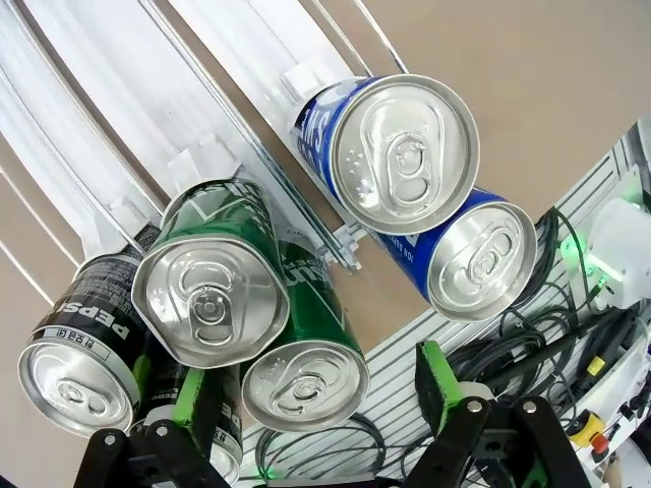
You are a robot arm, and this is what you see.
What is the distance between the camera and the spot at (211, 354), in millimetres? 124 millimetres.
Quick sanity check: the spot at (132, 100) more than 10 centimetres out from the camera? Yes.
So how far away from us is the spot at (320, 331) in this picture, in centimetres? 13.5 centimetres.
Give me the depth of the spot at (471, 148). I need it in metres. 0.111 metres.
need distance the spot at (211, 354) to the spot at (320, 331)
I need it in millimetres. 41 millimetres.
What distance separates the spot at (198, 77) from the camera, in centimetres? 20.4 centimetres.
